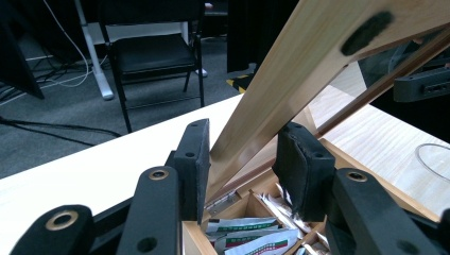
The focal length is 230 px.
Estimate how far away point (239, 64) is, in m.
1.83
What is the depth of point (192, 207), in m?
0.08
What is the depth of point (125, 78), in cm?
110.4
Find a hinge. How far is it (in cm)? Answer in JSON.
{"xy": [231, 198], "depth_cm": 24.6}
